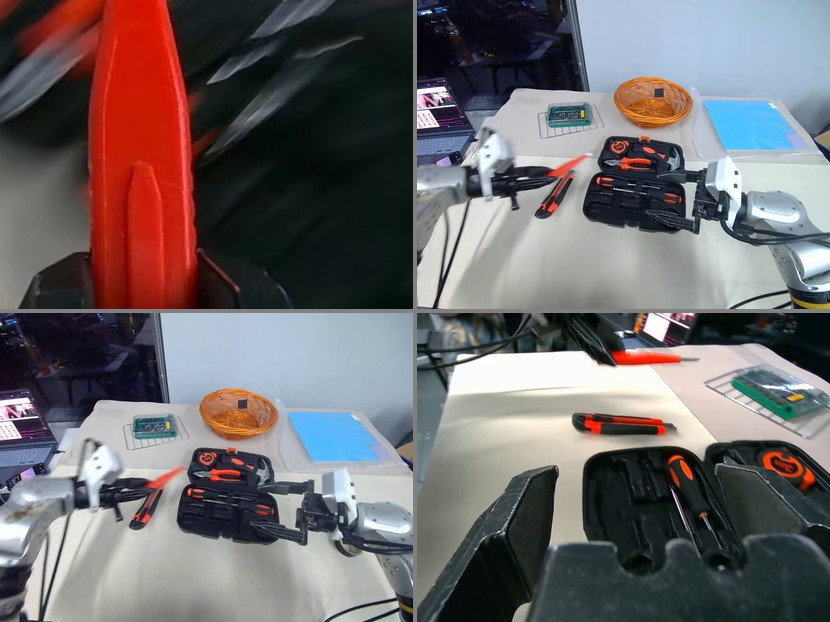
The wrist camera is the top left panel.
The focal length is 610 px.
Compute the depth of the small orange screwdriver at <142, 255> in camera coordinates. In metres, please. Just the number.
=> 0.089
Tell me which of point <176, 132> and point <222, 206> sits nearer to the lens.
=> point <176, 132>
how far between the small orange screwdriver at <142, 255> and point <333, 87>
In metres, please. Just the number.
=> 0.200
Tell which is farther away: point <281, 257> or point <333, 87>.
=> point <333, 87>
